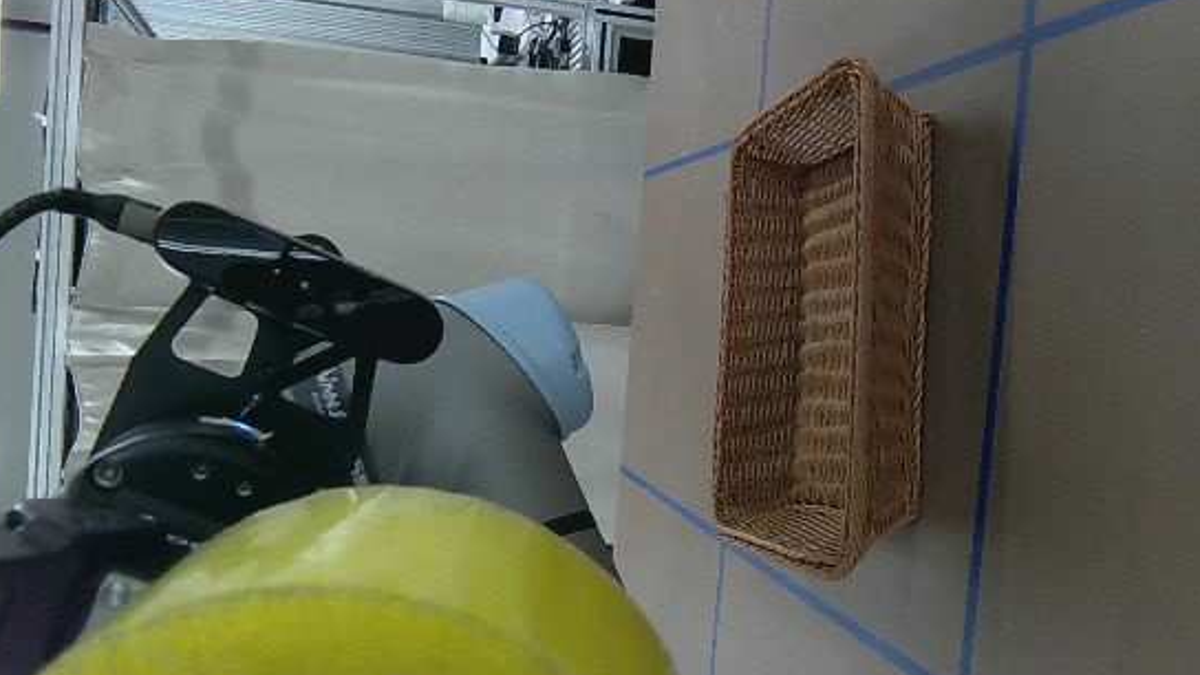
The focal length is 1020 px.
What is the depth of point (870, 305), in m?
0.656
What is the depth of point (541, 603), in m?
0.152
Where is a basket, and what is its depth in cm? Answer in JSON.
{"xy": [819, 424], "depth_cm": 81.5}
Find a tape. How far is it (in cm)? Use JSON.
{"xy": [422, 609], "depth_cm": 13.4}
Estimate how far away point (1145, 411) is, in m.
0.497
